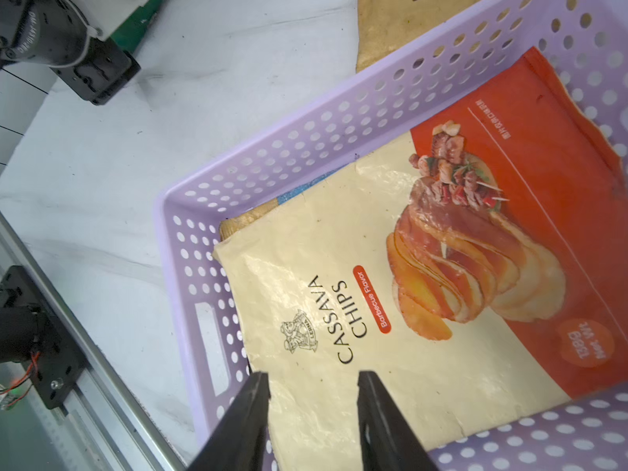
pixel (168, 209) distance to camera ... 22.6 centimetres.
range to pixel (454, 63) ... 20.3 centimetres.
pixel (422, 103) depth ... 23.3 centimetres.
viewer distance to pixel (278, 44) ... 31.6 centimetres.
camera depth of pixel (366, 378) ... 9.0 centimetres.
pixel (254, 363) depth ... 20.4 centimetres.
